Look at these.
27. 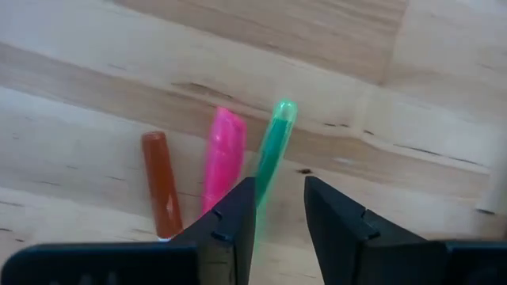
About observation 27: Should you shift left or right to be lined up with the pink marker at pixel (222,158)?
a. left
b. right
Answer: a
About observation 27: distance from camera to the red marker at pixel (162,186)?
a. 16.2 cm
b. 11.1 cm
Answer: b
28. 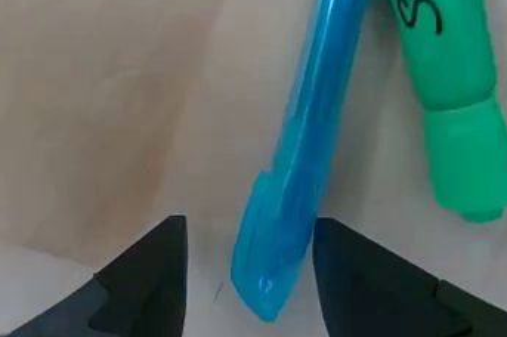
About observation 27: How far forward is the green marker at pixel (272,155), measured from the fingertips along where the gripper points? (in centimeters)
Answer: 1.0 cm
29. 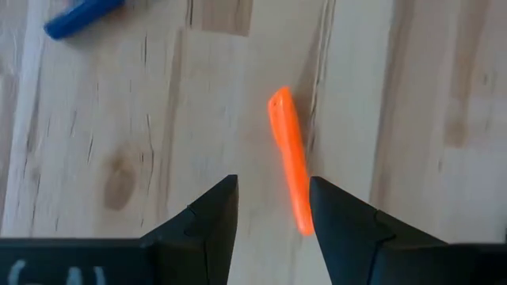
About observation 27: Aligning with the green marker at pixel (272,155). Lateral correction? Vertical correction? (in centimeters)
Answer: 0.5 cm left / 0.9 cm up
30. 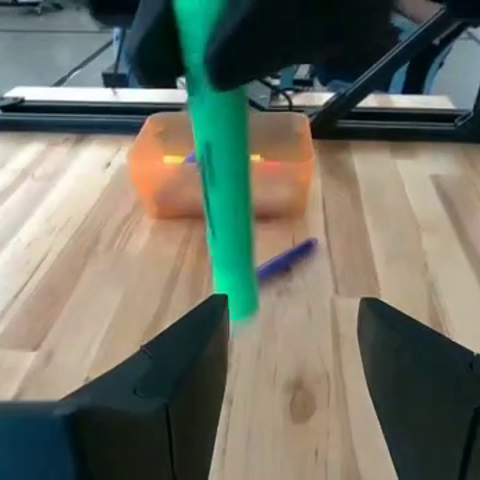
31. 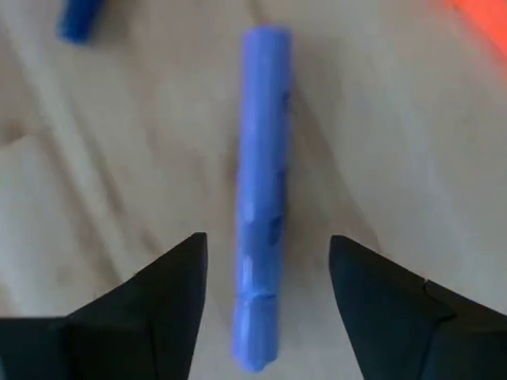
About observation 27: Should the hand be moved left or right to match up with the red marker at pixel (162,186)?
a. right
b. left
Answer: b
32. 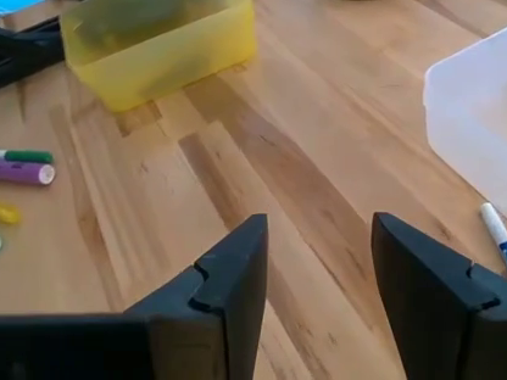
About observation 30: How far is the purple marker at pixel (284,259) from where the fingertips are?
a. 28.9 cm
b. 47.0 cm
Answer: a
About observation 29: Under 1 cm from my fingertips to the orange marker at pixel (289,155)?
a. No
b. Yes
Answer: a
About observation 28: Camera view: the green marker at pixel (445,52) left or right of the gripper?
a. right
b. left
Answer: a
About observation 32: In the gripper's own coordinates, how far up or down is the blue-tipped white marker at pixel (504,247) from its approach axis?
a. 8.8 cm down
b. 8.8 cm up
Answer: a
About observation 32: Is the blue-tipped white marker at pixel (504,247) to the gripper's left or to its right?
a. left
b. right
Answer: b
